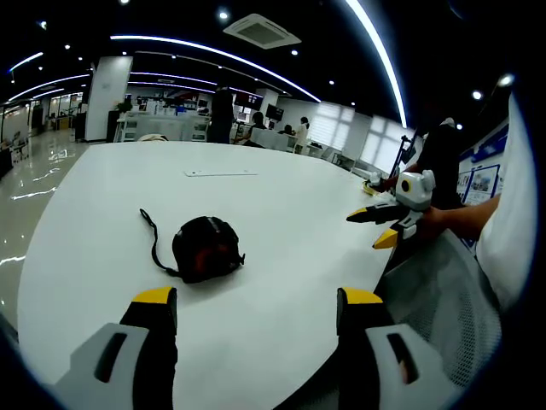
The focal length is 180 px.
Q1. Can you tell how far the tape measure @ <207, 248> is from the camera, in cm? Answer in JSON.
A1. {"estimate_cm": 19.7}

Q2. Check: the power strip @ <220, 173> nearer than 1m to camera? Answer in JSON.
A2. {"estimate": true}

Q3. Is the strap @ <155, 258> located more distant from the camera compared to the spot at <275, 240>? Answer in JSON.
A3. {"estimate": false}

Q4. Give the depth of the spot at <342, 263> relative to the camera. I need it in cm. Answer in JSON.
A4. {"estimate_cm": 34.5}

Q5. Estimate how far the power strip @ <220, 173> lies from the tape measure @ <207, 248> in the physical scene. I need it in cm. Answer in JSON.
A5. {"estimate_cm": 47.3}

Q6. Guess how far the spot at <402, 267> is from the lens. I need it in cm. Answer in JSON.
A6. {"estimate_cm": 30.9}

